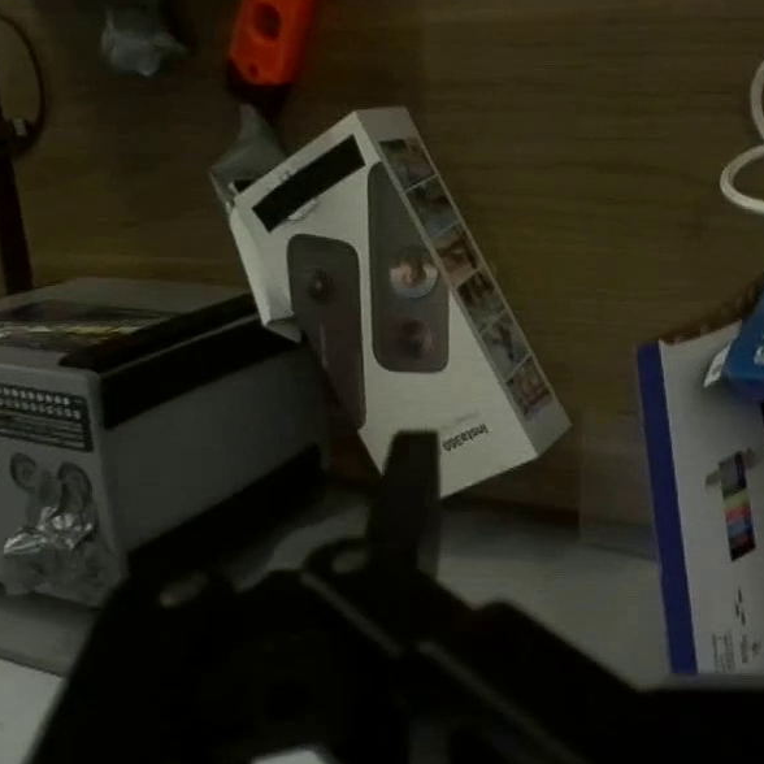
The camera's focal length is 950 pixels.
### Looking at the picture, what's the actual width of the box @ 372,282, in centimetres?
approx. 12.4 cm

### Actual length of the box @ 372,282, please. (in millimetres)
approx. 230 mm

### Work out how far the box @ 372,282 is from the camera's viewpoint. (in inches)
approx. 22.9 in

